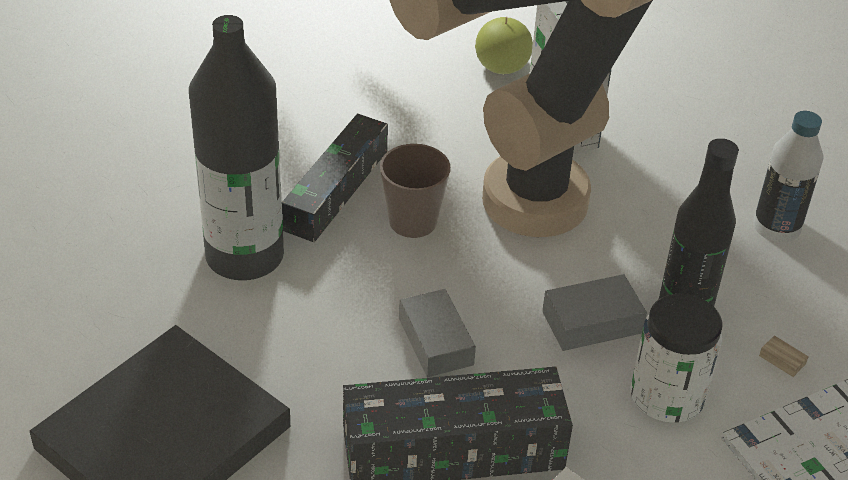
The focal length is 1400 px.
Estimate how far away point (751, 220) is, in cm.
164.7
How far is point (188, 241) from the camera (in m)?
1.59
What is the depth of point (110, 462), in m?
1.33
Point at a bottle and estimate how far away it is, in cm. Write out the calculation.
Position in the image: (703, 229)
Edge pixels: (677, 216), (734, 228)
Apparent size = √((734 − 677)² + (228 − 216)²) = 58 px
Physical size ≈ 5.8 cm
Depth = focal length × physical size ÷ apparent size = 1400 × 5.8 ÷ 58 = 140.0 cm
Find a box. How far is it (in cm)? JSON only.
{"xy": [163, 418], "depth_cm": 136.7}
